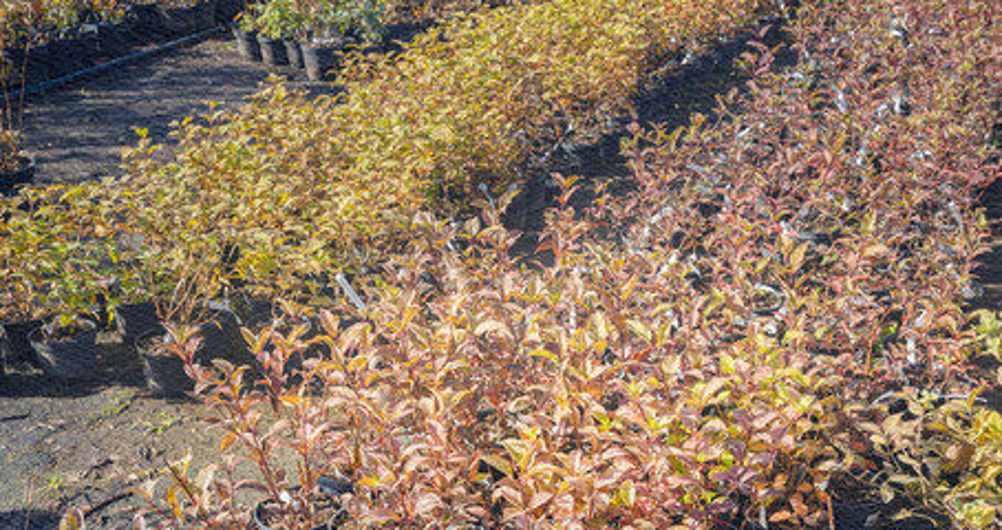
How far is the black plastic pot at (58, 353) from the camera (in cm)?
290.4
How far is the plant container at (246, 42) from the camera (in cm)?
760.5
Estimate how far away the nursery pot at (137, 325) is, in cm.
299.4
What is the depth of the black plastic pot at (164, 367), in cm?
280.7
